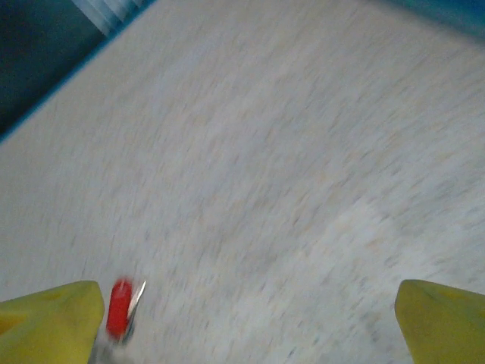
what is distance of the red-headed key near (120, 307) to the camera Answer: 25.8 centimetres
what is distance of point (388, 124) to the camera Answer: 22.8 centimetres
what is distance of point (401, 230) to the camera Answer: 19.6 centimetres
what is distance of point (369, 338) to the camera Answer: 17.9 centimetres
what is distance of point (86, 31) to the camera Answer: 48.0 centimetres
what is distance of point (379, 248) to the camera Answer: 19.7 centimetres
